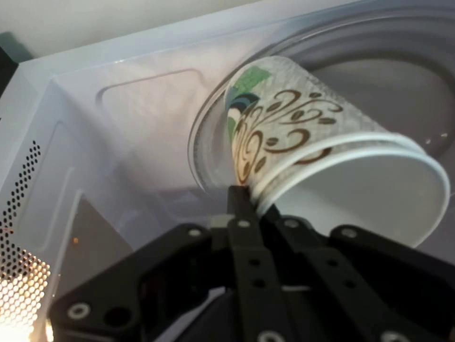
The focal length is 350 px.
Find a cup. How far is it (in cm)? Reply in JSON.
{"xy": [341, 153], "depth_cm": 13.6}
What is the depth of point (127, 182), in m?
0.365
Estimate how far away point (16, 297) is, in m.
0.209
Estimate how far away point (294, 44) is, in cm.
24.3
